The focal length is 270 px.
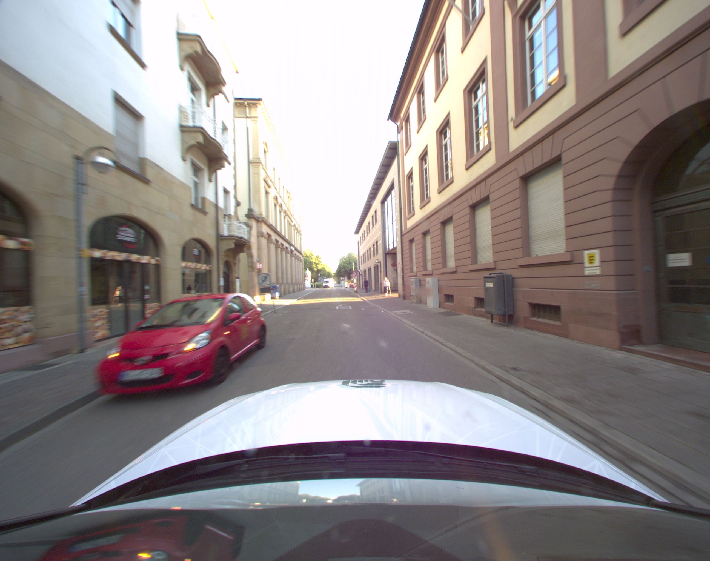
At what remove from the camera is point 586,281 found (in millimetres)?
5384

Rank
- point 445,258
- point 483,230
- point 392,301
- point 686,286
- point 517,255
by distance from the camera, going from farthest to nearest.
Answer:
point 392,301 → point 445,258 → point 483,230 → point 517,255 → point 686,286

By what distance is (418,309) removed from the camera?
1268 cm

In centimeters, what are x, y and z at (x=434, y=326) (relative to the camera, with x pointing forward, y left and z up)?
(817, -229, -145)

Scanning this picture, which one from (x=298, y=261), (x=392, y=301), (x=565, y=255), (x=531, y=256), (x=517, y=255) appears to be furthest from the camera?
(x=298, y=261)

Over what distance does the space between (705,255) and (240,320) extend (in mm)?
8021

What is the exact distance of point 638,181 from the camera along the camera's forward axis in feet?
15.8

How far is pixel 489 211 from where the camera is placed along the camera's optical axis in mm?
8603

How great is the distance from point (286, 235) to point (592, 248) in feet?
117

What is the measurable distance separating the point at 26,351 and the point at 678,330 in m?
12.2

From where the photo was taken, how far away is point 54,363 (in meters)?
5.51

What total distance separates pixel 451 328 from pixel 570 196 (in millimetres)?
4216

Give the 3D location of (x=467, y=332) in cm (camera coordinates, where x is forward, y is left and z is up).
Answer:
(714, -290, -141)

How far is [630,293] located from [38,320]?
39.2ft

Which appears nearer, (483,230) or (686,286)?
(686,286)

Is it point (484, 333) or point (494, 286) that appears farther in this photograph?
point (494, 286)

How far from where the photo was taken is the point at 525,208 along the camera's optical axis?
7203 mm

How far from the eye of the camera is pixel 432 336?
23.3 ft

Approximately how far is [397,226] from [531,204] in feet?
45.9

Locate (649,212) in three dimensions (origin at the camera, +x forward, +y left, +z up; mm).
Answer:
(4816, -5240, 1192)

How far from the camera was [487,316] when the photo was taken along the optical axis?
887 centimetres

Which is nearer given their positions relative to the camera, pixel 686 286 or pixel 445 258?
pixel 686 286

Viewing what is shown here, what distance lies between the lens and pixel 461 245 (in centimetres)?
1052
